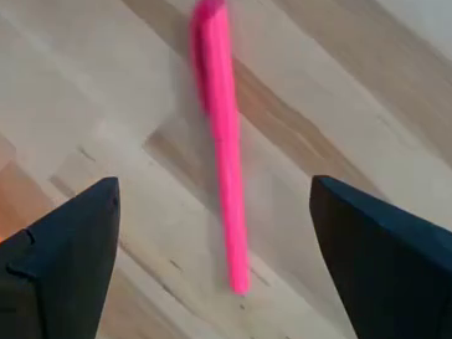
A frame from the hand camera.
Question: Tell me the sideways distance I'd have to cover to line up with the slim pink pen located at (221, 135). Measure in cm. Number only. Use signs: + is left.
Answer: -0.7

Question: How far is the slim pink pen located at (221, 135) beyond where the jaws currently end, along the gripper axis (cm)? Number only.
Answer: 7.0

